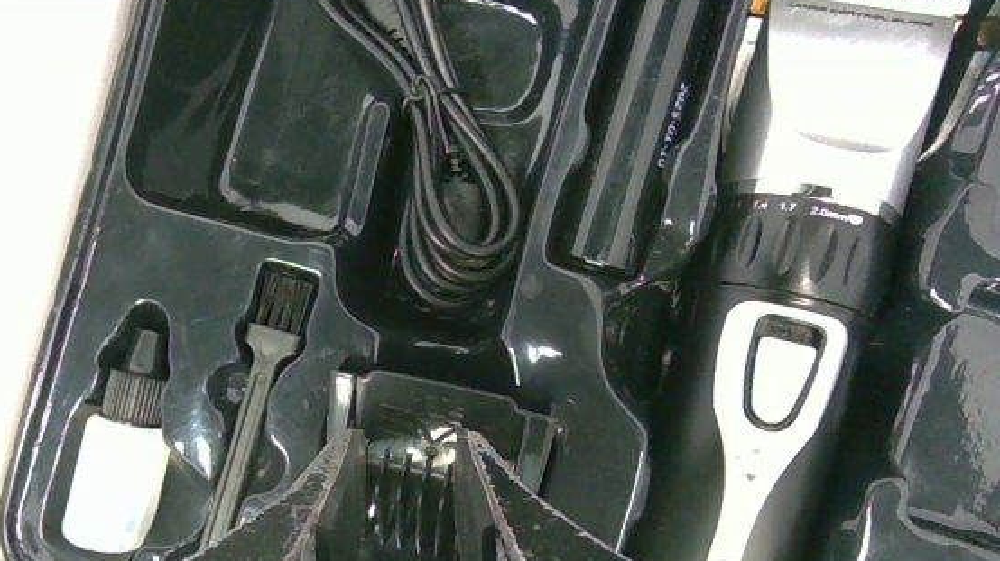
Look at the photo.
The black-and-silver clipper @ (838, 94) sideways from the fingers: how far? Roughly is fine.

90 millimetres to the right, more or less.

Please estimate how far the black-and-silver clipper lies ahead of the gripper tips along its pointing axis. Roughly is fine.

Roughly 53 millimetres ahead of the tips.

